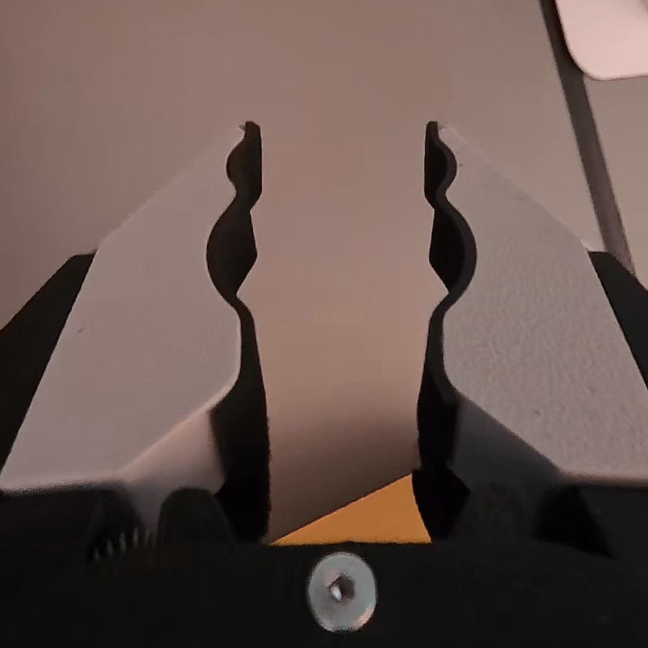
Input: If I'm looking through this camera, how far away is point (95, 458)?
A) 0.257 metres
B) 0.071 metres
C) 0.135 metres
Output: B
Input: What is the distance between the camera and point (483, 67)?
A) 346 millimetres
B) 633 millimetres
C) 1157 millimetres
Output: A
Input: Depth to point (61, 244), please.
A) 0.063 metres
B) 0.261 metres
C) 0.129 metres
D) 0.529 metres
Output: B
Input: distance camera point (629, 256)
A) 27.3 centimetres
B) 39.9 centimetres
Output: B
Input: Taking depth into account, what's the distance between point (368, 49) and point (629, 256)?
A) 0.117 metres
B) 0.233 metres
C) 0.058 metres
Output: B
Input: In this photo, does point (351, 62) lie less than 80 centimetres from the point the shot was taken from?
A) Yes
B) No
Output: A
